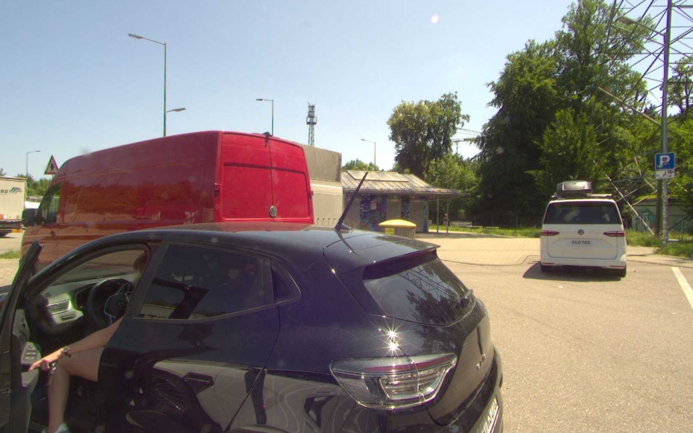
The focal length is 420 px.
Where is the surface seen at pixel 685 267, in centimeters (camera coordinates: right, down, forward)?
(969, 139, 1206)

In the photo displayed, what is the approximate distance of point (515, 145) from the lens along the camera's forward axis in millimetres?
49358

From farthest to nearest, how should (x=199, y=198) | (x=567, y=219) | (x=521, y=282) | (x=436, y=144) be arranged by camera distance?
1. (x=436, y=144)
2. (x=567, y=219)
3. (x=521, y=282)
4. (x=199, y=198)

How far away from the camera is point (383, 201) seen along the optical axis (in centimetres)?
2984

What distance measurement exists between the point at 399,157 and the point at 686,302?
5826 cm

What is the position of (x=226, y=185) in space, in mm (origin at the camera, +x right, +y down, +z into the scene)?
(-1442, -360, 4988)

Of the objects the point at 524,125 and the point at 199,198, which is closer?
the point at 199,198

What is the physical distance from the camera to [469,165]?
2651 inches

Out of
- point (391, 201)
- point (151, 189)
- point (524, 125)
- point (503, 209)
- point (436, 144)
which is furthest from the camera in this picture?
point (436, 144)

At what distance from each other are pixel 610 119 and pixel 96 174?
48.2m

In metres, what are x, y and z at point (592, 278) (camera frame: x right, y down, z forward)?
(5.92, 1.43, 10.15)

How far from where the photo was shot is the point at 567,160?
31211 millimetres

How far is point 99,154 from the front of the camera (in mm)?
6731

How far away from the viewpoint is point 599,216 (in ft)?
32.6

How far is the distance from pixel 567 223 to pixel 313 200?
700cm

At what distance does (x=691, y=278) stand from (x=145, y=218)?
11981 millimetres

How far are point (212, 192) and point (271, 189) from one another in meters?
0.84

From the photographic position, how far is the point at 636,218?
127ft

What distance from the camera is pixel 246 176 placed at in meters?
5.21

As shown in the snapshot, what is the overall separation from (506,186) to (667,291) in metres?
45.3

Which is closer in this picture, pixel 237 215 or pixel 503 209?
pixel 237 215

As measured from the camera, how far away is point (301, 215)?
6022mm

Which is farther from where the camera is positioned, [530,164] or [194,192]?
[530,164]
